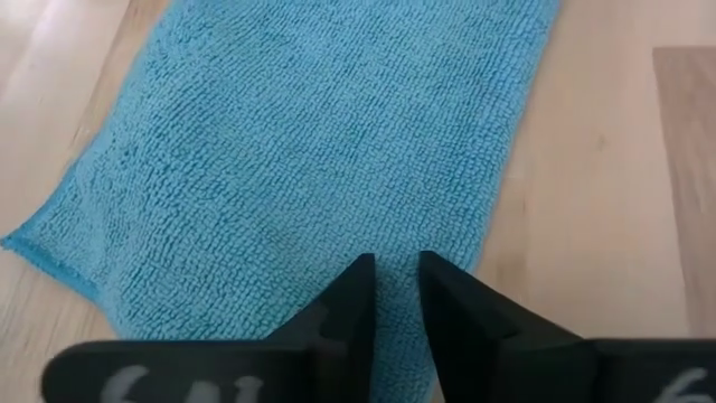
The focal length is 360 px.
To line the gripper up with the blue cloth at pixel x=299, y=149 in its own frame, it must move 3 centimeters up.
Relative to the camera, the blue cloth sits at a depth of 13 centimeters.
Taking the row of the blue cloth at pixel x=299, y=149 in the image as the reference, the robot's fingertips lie below it.
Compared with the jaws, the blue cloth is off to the left.
